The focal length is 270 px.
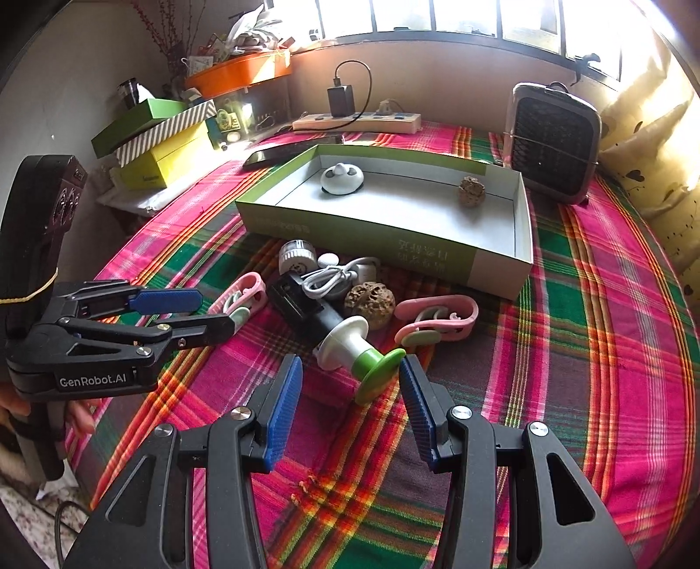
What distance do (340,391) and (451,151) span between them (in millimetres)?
365

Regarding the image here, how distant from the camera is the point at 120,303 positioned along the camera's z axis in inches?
5.43

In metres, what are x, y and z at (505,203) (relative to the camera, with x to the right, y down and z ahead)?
(0.160, -0.092, 0.229)

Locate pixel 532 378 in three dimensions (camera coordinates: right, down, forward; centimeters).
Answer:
(10.6, 4.9, 12.3)

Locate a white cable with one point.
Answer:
(333,275)

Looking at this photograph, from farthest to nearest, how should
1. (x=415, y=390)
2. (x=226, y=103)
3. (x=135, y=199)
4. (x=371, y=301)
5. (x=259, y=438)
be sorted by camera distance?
1. (x=226, y=103)
2. (x=135, y=199)
3. (x=371, y=301)
4. (x=415, y=390)
5. (x=259, y=438)

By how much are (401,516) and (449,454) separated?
62mm

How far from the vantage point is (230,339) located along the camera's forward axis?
16.6 centimetres

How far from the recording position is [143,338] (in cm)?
9.9

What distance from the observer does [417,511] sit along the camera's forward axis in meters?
0.091

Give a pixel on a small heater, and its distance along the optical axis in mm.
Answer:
(551, 142), 191 mm

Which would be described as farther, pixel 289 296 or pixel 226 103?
pixel 226 103

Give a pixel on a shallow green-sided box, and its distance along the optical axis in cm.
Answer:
(359, 234), 18.0 cm

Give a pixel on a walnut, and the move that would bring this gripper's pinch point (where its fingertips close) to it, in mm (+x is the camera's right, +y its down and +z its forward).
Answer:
(370,302), offset (11, -32, 16)

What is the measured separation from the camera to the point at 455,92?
0.415m

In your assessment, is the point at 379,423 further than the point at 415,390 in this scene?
Yes

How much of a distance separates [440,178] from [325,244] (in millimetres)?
152

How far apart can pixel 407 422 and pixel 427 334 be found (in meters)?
0.048

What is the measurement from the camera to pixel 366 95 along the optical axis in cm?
50.8

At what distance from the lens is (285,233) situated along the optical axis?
0.218 m

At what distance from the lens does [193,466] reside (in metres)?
0.061
